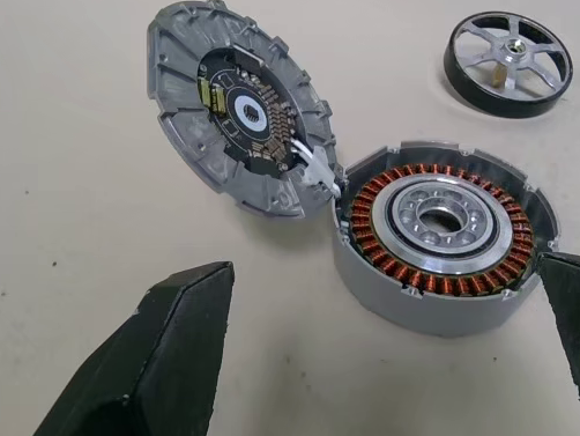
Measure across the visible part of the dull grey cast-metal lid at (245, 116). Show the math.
True size ~ 7.9 cm
Edges: (165, 7), (314, 211)
Size in pixels = sqrt((314 - 165)**2 + (211 - 7)**2) = 253 px
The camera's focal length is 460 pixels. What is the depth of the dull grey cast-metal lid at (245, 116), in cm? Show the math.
Distance from the camera = focal length * true size / size in pixels = 460 * 7.9 / 253 = 14.4 cm
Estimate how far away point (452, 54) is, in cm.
27.4
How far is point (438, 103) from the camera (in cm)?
27.8
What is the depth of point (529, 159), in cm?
24.7
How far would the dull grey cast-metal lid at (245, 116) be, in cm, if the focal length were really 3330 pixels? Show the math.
Distance from the camera = focal length * true size / size in pixels = 3330 * 7.9 / 253 = 104.0 cm
